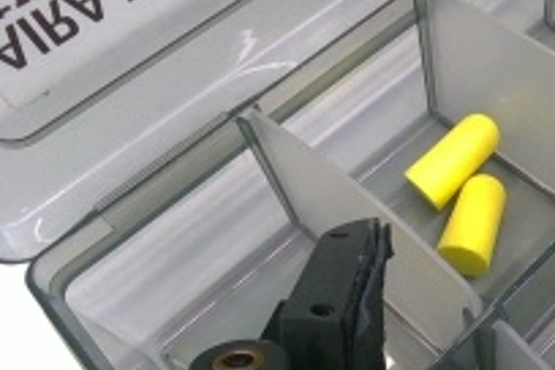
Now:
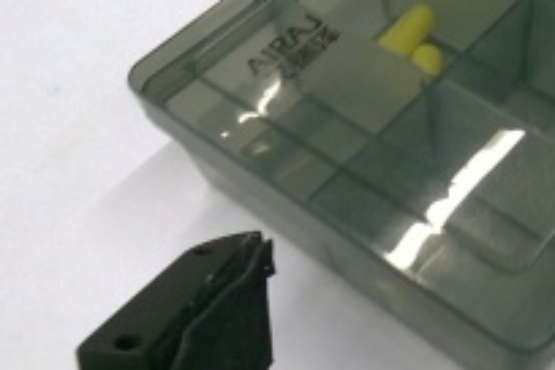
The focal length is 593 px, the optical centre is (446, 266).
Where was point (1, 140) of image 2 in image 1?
out of view
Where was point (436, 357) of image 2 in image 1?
out of view
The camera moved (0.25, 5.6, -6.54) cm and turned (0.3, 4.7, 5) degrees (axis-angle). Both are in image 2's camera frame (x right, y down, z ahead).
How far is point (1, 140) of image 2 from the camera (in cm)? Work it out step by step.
Match in image 1: out of view, so can't triangulate
Estimated depth ≈ 21.1 cm
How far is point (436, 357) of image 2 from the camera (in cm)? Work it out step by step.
Match in image 1: out of view, so can't triangulate
Estimated depth ≈ 16.3 cm
